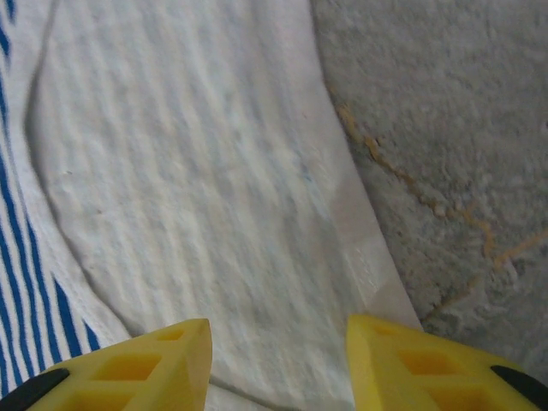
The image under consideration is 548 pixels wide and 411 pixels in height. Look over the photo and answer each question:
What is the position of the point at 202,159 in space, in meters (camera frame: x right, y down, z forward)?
(-0.023, -0.015, 0.106)

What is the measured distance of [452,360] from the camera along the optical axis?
6.7 centimetres

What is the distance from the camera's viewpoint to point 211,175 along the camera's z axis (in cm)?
10.5

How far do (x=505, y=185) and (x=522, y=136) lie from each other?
1.2 centimetres

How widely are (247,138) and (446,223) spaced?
60mm

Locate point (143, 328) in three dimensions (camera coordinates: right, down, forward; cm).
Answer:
(-4.8, 4.4, 12.0)

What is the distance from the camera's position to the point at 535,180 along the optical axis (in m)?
0.079

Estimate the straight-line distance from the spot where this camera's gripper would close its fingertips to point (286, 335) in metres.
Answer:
0.011

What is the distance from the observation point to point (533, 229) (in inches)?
3.15

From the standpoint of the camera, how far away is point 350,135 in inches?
3.59

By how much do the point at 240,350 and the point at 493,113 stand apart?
0.099 meters

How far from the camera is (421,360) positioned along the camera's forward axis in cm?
7.2

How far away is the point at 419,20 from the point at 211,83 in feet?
0.196

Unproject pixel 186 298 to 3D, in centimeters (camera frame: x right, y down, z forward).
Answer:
(-3.0, 3.1, 11.3)

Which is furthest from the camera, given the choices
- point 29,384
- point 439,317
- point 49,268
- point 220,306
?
point 49,268

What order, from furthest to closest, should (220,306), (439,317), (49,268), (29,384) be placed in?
(49,268) → (220,306) → (439,317) → (29,384)

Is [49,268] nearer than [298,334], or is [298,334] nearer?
[298,334]

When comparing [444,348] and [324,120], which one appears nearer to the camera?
[444,348]

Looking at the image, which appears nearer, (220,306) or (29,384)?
(29,384)

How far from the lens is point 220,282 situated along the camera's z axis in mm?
108

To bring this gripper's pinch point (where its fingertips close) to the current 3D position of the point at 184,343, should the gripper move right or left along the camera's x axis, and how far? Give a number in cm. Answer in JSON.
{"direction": "left", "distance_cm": 2.1}

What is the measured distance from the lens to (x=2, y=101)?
130 millimetres

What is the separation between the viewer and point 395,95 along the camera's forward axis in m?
0.087

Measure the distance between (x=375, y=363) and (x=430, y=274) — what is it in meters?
0.032

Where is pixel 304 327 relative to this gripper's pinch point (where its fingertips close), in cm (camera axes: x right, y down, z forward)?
(0.8, 0.1, 0.8)

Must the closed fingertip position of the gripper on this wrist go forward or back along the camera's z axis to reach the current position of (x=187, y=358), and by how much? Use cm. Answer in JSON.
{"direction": "back", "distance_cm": 2.1}

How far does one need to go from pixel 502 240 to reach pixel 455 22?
55mm
